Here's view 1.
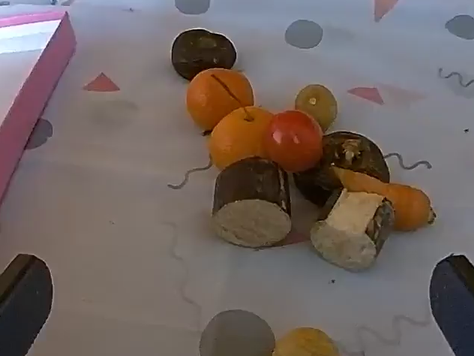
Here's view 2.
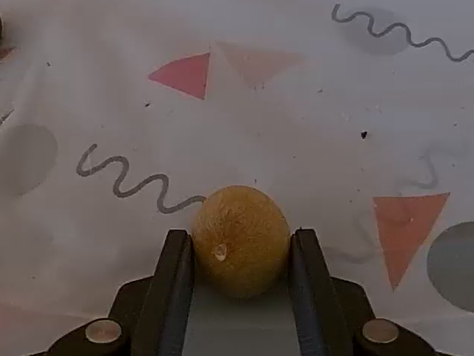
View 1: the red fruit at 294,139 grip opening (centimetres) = 3
